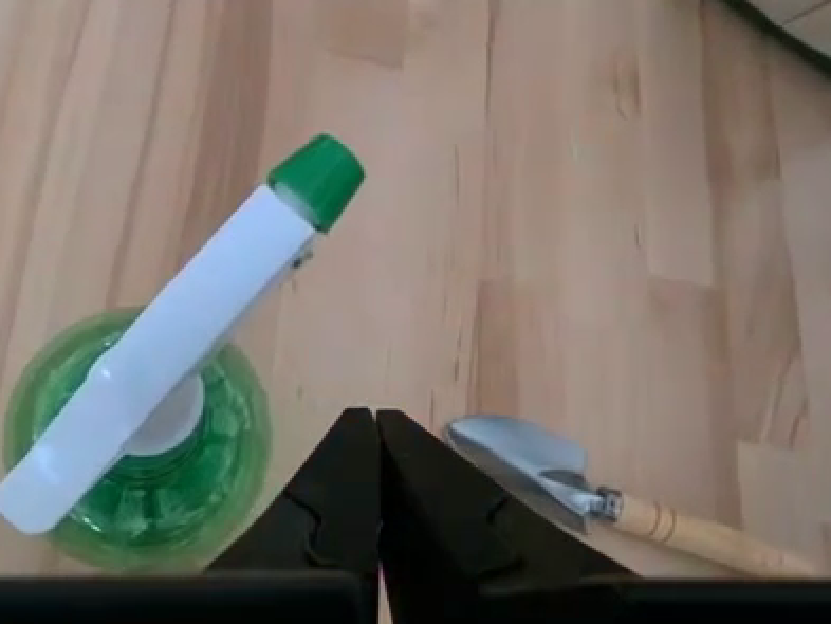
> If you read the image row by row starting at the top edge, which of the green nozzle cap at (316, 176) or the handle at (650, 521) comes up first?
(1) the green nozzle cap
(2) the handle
(1)
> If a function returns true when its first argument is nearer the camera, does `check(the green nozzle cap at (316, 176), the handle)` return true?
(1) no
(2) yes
(2)
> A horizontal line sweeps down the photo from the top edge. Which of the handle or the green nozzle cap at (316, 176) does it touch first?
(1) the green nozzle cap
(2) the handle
(1)
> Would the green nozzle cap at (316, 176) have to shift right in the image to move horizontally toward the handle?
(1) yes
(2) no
(1)
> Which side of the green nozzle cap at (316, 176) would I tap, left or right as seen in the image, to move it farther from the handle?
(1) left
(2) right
(2)
